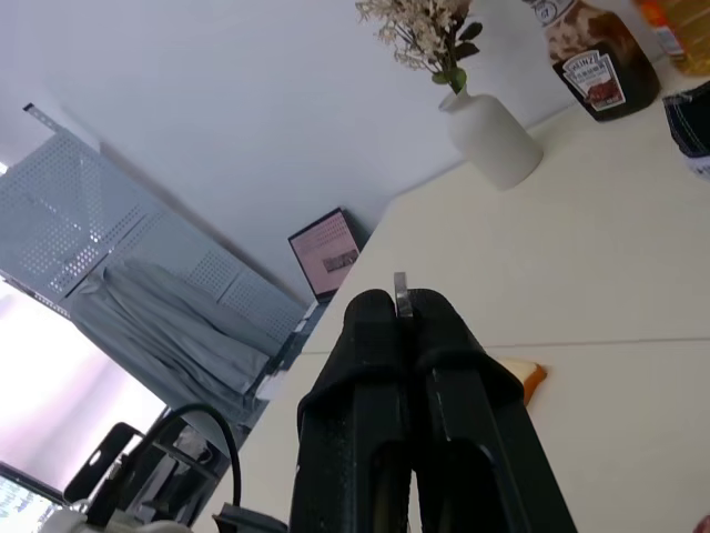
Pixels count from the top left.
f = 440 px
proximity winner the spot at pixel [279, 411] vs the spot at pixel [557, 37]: spot at pixel [557, 37]
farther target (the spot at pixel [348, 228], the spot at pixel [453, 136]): spot at pixel [348, 228]
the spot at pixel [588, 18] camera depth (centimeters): 46
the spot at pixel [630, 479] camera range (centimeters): 25
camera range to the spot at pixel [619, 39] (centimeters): 46
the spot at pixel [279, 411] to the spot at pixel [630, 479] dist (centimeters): 56
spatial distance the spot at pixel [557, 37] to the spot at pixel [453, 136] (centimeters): 17
